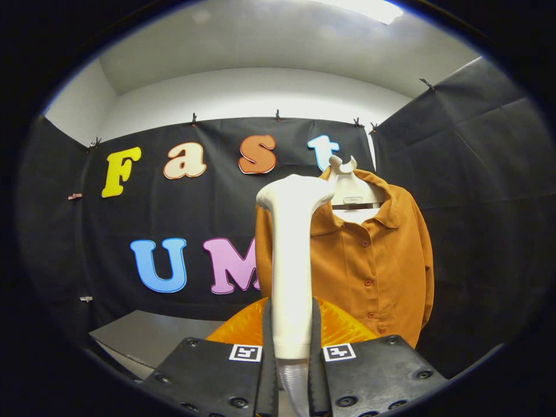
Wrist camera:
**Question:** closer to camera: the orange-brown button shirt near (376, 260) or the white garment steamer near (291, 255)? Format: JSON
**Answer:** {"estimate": "white garment steamer"}

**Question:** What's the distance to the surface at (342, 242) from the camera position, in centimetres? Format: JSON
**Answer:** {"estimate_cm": 36.0}

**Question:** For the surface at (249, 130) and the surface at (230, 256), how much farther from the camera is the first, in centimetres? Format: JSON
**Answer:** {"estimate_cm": 17.9}

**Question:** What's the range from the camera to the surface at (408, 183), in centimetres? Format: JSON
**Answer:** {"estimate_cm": 88.7}

